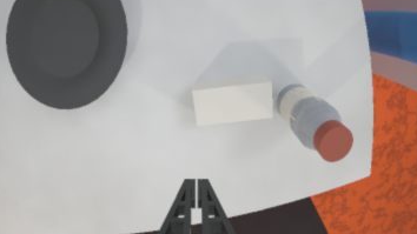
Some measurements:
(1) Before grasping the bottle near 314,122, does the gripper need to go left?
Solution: no
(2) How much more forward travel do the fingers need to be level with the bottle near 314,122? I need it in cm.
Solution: 5.1 centimetres in the pointing direction.
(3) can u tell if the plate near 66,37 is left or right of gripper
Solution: Should be left.
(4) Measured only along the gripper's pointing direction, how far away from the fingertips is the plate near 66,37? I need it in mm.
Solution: It's 136 millimetres.
